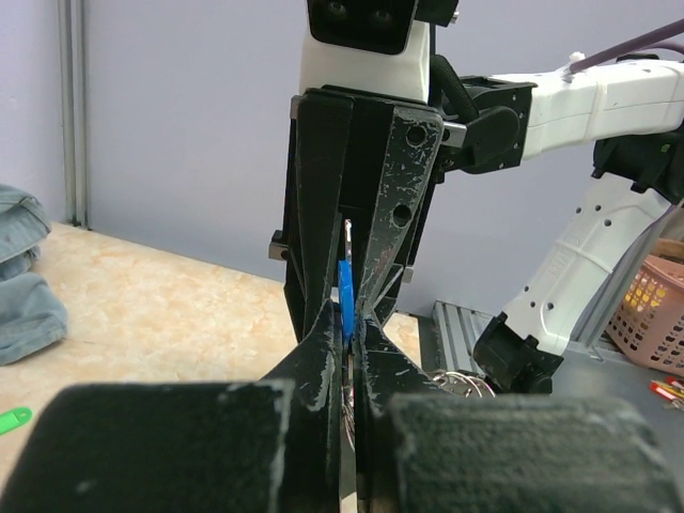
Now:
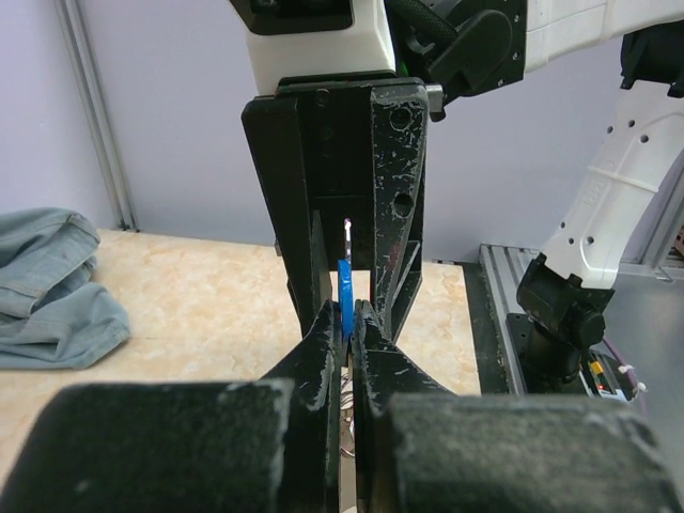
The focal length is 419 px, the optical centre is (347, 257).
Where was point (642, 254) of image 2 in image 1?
[579, 333]
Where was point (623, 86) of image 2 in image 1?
[594, 175]
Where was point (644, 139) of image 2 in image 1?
[608, 223]
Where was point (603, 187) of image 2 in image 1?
[566, 260]
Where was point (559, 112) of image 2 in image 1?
[524, 191]
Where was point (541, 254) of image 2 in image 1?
[502, 313]
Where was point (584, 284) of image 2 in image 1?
[539, 347]
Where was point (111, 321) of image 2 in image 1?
[48, 316]
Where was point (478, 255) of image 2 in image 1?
[431, 311]
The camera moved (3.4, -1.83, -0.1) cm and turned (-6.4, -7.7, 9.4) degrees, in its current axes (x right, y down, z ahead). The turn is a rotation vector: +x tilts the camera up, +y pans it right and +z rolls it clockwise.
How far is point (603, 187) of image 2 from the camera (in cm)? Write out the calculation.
In image 1: (566, 260)
Lens distortion: small
Without the rotation = (566, 260) rotated by (6.4, 7.7, -9.4) degrees = (640, 167)
Shift in x = 640 - 603 = 37 px
Pixels from centre = 640 - 347 = 293 px
Depth = (focal length * move right - pixels from centre * move ahead) / shift = (419 * 3.4 - 293 * (-0.1)) / 37 = (1424.6 - (-29.3)) / 37 = 1453.9 / 37 = 39.3 cm
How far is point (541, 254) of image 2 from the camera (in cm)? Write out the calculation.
In image 1: (502, 313)
Lens distortion: small
Without the rotation = (502, 313) rotated by (6.4, 7.7, -9.4) degrees = (572, 236)
Shift in x = 572 - 541 = 31 px
Pixels from centre = 572 - 347 = 225 px
Depth = (focal length * move right - pixels from centre * move ahead) / shift = (419 * 3.4 - 225 * (-0.1)) / 31 = (1424.6 - (-22.5)) / 31 = 1447.1 / 31 = 46.7 cm
